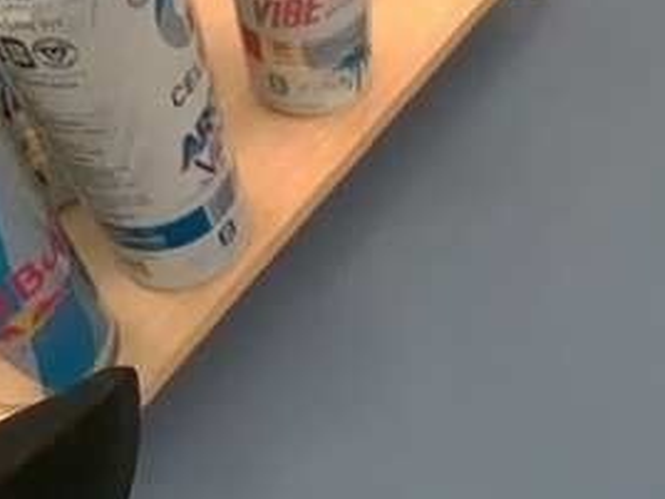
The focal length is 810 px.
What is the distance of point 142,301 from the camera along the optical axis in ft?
0.983

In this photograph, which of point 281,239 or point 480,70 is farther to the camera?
point 480,70

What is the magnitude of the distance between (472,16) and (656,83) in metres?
0.107

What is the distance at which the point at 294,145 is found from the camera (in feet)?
1.086

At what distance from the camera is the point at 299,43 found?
30.4 centimetres

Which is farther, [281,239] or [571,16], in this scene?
[571,16]

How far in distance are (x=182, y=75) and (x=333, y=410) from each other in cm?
15.2

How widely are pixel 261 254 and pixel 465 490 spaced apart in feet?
0.385

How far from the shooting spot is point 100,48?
19.8 centimetres

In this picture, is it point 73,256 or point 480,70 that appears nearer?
point 73,256

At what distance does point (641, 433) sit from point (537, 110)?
0.557 feet

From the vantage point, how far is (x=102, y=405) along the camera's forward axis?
0.092 metres

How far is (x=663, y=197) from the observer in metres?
0.370

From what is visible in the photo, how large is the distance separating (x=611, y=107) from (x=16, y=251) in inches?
11.90

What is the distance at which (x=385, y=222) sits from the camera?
36.8 centimetres

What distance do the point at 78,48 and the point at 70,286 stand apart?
0.077 meters

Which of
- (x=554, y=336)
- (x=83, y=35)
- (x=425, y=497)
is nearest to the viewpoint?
(x=83, y=35)

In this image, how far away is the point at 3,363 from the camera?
240 mm

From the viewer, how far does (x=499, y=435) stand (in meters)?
0.311

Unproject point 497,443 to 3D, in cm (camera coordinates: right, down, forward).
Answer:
(6.4, 7.5, 30.9)

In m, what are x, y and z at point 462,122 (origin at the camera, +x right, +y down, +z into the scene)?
(0.065, -0.063, 0.399)

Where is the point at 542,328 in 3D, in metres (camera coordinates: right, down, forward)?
(0.088, 0.033, 0.336)

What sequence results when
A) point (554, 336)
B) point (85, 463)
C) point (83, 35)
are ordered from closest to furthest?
point (85, 463), point (83, 35), point (554, 336)
